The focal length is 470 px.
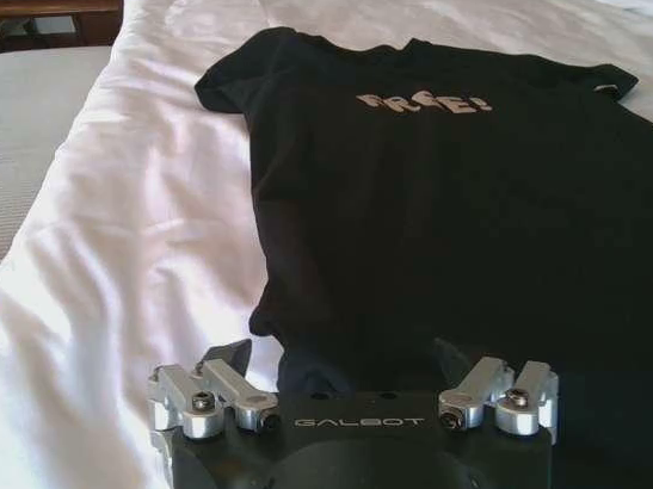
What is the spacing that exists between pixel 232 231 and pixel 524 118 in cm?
35.7

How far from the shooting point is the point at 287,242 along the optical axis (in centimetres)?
33.5

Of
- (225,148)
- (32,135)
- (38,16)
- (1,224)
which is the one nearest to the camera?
(225,148)

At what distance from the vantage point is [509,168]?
43.5 cm

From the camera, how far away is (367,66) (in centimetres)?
67.5

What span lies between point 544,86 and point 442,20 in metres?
0.424

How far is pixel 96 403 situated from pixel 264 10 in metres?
0.948

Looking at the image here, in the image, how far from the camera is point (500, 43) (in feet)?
2.758

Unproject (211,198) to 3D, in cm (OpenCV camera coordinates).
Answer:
(-10.0, -4.0, 40.9)

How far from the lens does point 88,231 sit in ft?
1.182

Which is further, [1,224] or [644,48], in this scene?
[644,48]

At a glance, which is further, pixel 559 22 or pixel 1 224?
pixel 559 22

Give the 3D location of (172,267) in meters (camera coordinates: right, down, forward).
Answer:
(-0.112, 0.017, 0.341)

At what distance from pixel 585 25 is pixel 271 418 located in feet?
3.527

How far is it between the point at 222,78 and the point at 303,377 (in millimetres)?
459

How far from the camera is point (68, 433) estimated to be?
0.775ft

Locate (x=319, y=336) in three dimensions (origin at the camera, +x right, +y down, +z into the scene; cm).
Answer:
(-0.4, 5.4, 27.3)

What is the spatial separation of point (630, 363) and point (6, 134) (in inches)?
43.02

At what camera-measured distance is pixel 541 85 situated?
622 mm

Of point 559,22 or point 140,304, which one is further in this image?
point 559,22

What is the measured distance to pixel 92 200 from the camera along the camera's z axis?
393 millimetres

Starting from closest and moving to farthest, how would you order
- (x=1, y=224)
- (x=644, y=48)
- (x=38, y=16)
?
(x=1, y=224) < (x=644, y=48) < (x=38, y=16)

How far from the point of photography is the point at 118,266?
0.337 meters
